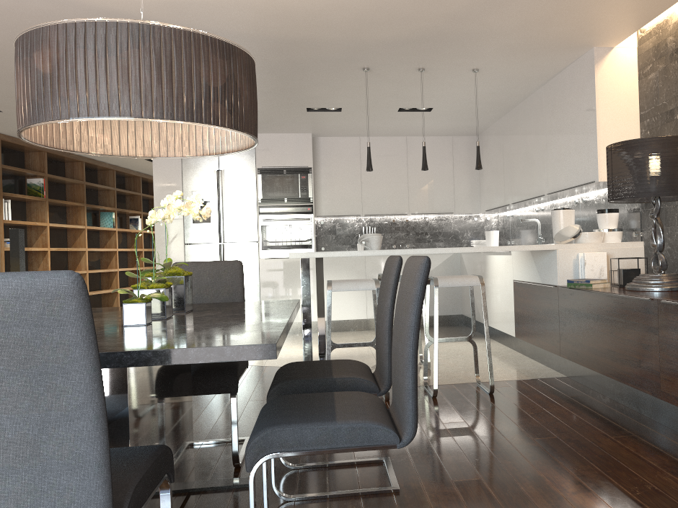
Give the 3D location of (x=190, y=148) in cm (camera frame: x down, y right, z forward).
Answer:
(-42, -59, 263)

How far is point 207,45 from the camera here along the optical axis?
7.02ft

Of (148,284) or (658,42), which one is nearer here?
(148,284)

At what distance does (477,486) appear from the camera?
8.45 feet

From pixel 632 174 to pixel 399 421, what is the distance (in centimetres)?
252

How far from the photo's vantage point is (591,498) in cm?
237

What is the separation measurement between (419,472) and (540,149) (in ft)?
13.1

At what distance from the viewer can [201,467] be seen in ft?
10.1

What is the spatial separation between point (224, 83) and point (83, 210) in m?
8.10

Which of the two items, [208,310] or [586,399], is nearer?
[208,310]

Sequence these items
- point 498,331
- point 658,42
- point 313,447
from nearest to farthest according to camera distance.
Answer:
point 313,447 → point 658,42 → point 498,331

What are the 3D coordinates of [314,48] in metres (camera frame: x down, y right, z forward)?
(-1.52, -0.18, 4.72)

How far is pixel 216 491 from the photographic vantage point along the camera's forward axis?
275 cm

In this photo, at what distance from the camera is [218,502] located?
8.60 feet

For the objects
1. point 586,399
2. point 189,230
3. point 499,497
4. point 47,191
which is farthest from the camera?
point 47,191

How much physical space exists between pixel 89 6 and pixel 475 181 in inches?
215

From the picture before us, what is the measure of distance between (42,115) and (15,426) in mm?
1120

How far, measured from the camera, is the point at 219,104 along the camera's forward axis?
2173 millimetres

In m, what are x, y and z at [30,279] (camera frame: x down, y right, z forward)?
(0.05, -0.57, 1.27)

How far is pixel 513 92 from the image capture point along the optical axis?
601cm

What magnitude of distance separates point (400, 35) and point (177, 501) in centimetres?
330

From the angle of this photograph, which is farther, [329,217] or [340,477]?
[329,217]

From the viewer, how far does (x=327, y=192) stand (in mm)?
8258
